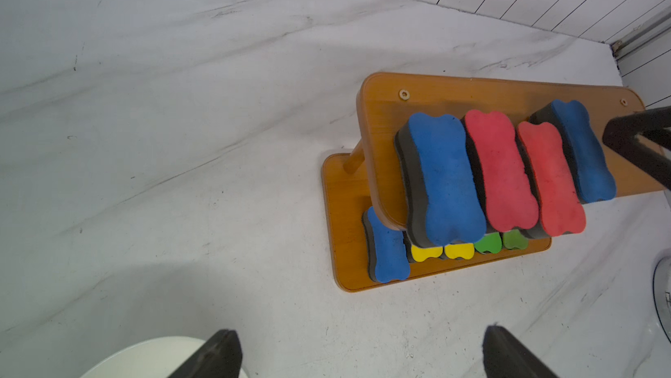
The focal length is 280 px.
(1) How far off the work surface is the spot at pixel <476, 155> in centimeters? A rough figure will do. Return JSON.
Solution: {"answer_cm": 16}
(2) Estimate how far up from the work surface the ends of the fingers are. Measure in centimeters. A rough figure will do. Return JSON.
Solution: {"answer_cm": 18}
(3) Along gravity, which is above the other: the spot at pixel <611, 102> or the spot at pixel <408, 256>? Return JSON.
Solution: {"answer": "spot at pixel <611, 102>"}
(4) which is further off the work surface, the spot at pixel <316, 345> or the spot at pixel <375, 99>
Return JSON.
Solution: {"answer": "spot at pixel <375, 99>"}
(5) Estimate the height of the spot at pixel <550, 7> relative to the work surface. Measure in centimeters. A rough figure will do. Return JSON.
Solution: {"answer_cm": 2}
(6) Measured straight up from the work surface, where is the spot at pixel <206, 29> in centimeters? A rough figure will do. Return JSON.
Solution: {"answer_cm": 0}
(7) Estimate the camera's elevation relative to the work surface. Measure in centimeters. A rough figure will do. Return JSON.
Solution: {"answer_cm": 28}
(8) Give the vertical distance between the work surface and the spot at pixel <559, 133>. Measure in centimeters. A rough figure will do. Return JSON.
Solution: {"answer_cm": 16}
